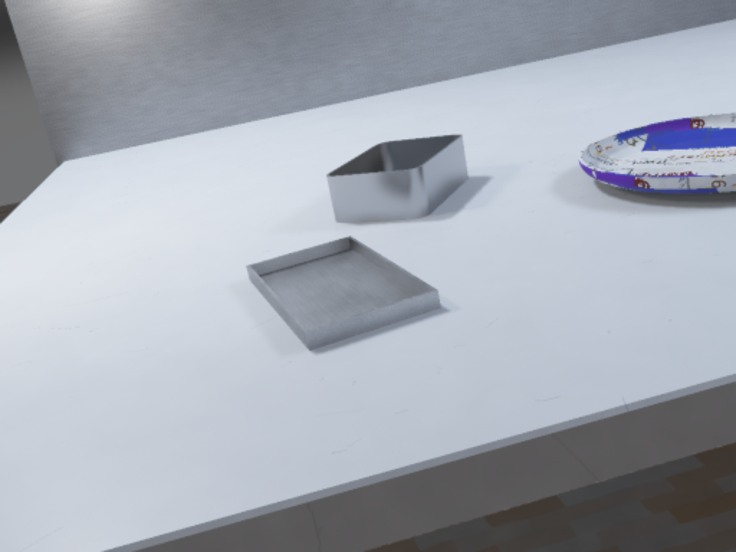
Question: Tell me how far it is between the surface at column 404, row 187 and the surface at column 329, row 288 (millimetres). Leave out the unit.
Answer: 136

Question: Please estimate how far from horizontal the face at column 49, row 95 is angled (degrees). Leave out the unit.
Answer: 90

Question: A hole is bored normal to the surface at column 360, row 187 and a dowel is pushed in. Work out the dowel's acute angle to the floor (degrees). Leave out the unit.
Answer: 0

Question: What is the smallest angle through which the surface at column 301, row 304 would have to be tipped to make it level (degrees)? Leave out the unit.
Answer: 0

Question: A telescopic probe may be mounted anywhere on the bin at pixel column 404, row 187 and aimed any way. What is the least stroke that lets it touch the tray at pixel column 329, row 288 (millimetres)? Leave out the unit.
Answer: 63

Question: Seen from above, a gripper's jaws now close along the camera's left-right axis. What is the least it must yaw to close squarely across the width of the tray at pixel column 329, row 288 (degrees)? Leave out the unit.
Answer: 17

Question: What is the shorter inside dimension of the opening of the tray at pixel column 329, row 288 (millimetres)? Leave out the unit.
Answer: 68

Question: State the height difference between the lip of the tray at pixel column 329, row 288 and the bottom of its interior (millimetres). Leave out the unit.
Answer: 8

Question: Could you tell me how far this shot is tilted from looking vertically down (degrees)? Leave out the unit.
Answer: 71

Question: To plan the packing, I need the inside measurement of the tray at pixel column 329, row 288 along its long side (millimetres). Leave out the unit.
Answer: 131

